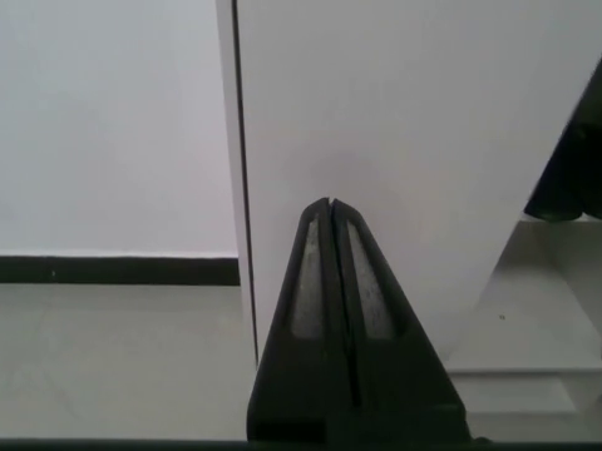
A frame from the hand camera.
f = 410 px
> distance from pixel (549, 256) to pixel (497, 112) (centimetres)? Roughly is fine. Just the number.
51
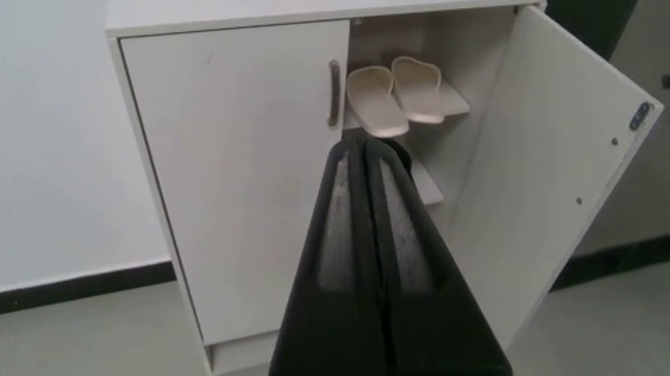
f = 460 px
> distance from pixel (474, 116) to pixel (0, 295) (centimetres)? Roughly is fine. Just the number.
105
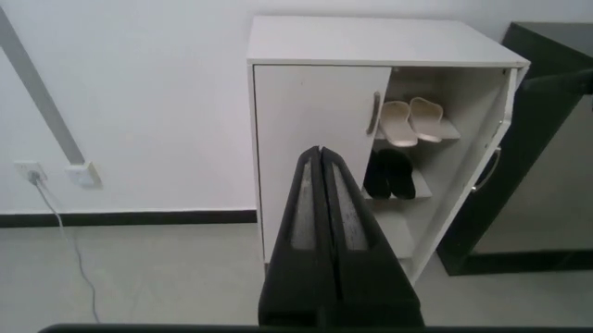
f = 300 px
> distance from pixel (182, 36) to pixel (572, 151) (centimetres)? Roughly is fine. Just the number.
96
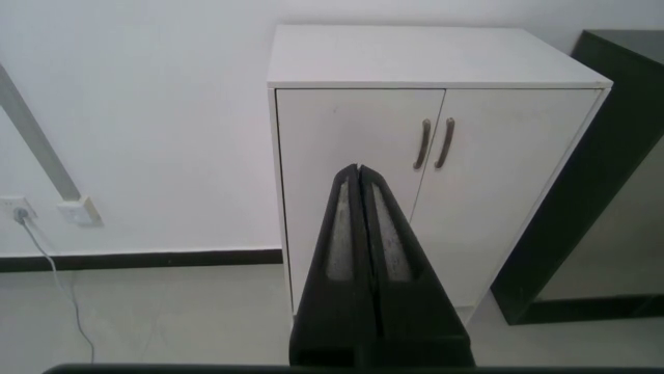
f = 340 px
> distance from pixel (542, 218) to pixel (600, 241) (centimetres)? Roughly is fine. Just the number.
12
